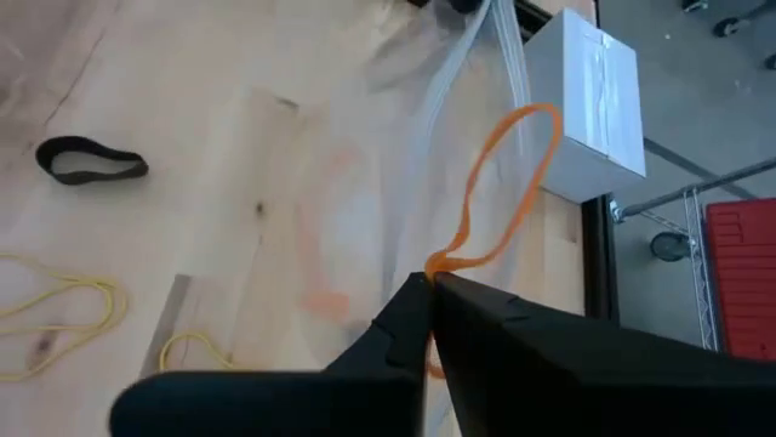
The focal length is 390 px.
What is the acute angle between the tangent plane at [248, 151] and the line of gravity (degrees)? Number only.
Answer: 90
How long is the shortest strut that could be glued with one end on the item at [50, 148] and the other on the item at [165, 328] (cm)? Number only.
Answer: 6.8
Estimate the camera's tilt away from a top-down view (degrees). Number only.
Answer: 30
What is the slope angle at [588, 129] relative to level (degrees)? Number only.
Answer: 1
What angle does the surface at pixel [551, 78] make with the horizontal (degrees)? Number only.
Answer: 90
